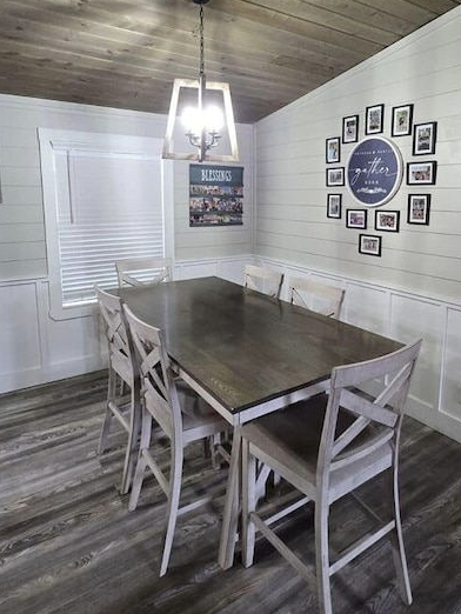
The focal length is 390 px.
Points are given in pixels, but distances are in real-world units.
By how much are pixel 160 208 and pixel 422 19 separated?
8.66ft

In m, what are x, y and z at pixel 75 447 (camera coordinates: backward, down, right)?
(-2.74, 0.86, -0.97)

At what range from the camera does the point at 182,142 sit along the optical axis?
146 inches

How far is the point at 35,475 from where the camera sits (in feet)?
8.23

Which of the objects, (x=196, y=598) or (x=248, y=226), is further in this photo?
(x=248, y=226)

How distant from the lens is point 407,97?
245cm

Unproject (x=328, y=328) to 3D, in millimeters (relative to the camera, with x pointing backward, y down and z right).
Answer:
(-2077, 97, 532)

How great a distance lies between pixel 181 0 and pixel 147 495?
8.83 ft

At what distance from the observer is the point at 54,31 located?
2161 millimetres

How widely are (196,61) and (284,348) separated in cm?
218

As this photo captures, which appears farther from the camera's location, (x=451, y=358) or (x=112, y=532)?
(x=451, y=358)

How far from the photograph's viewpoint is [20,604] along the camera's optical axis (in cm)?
180

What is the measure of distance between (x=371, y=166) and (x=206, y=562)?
263 cm

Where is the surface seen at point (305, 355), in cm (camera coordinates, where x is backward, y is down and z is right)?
(-175, 20, 34)

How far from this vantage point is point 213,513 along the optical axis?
216cm

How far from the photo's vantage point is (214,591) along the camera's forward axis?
5.87 ft

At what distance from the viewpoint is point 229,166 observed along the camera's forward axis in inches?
159

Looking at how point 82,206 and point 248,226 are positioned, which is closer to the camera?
point 82,206

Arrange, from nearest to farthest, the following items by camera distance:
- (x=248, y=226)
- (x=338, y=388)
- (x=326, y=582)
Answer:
(x=338, y=388)
(x=326, y=582)
(x=248, y=226)

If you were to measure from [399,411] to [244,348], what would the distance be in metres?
0.71

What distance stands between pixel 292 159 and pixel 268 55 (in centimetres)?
113

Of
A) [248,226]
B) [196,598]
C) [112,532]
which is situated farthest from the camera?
[248,226]

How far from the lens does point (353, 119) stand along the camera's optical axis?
2.86 m
